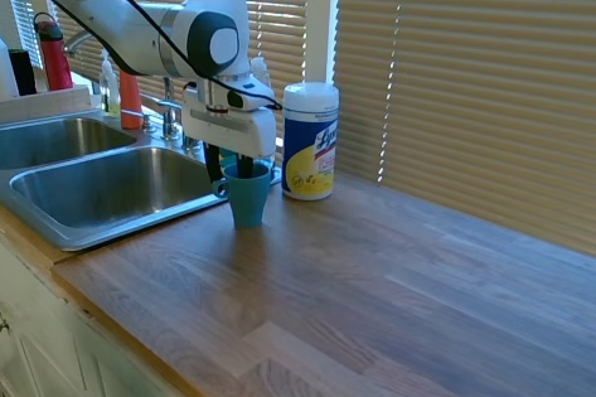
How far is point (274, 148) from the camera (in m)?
0.791
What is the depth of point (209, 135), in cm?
85.0
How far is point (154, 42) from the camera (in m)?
0.663
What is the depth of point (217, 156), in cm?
88.9
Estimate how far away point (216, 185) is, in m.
0.913
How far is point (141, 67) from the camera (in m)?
0.703
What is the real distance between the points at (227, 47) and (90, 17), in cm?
17.8
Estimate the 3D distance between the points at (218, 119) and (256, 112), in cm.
9.2
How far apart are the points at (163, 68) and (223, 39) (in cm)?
9.3
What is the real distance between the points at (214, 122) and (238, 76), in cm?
9.8
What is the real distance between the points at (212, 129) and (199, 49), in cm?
19.7
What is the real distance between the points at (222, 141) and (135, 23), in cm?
22.6
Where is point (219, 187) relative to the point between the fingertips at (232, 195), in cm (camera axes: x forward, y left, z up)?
1.5, 2.5, 1.9
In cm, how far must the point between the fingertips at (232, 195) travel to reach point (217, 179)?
4.2
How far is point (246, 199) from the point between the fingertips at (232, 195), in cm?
4.2
